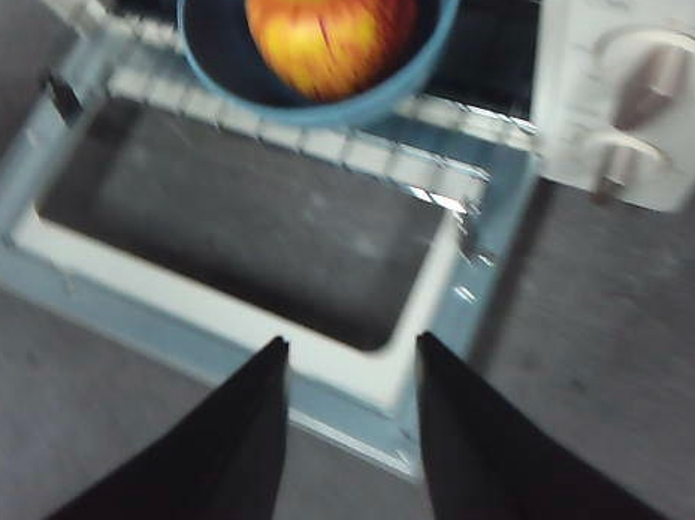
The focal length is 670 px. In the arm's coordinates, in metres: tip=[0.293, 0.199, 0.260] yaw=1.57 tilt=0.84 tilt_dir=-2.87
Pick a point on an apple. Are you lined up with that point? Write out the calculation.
Apple: at (326, 5)
Where the gripper would land if it went straight down: (480, 452)
Error right in the image: about -0.037 m
Error up in the image: about 0.162 m
Image right, in the arm's axes = (cos(yaw), sin(yaw)) = (cos(1.57), sin(1.57)) = (0.001, 1.000)
Image up, in the arm's axes = (-sin(yaw), cos(yaw)) = (-1.000, 0.001)
Move = error right * image right + error up * image up = -0.037 * (0.001, 1.000) + 0.162 * (-1.000, 0.001) = (-0.162, -0.037) m
Target = tip + move = (0.293, 0.199) + (-0.162, -0.037) = (0.131, 0.162) m
Distance to move = sqrt((-0.162)^2 + (-0.037)^2) = 0.166 m
Lined up (within 0.02 m)? 0.166 >= 0.02, so no
